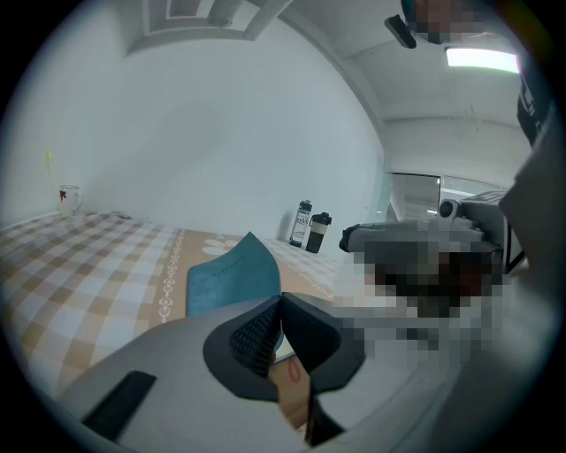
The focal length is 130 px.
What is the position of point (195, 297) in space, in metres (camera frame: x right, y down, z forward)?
(-0.128, 0.106, 0.159)

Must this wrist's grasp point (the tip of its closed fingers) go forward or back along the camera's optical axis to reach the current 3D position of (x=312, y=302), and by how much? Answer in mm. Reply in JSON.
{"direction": "back", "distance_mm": 23}

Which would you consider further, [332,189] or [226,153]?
[332,189]

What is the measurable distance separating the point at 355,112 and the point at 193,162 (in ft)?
5.094

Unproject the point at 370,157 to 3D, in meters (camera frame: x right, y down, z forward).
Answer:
(1.105, -0.853, 1.411)

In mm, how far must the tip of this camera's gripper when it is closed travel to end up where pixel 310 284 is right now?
247

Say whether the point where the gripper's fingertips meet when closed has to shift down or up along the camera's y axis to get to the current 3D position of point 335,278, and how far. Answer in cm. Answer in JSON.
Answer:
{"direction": "down", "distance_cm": 12.0}

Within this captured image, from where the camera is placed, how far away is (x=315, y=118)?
29.61 inches

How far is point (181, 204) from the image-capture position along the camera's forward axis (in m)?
0.452

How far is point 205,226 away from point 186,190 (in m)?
0.171

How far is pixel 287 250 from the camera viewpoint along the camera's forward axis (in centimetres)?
59.4

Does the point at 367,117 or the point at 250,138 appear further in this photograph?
the point at 367,117

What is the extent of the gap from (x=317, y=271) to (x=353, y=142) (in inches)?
50.92

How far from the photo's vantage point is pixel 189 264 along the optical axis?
25.2 centimetres

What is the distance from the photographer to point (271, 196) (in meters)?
0.692

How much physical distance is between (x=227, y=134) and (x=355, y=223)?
57.12 inches

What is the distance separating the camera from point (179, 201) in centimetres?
44.5

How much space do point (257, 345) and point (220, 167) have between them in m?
0.604

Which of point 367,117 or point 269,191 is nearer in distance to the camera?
point 269,191

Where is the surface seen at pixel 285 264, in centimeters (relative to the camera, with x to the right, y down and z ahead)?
(0.4, 13.0, 42.1)

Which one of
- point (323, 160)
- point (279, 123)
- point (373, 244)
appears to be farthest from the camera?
point (323, 160)

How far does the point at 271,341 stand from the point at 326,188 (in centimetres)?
101.0

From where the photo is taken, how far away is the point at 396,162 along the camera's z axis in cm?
203.8

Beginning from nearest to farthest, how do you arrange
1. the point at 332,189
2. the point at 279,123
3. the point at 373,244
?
the point at 373,244 → the point at 279,123 → the point at 332,189

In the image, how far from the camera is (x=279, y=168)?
2.236 ft

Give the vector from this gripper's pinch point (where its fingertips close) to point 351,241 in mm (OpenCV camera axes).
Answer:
(48, -40, -7)

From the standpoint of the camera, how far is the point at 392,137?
204.4 cm
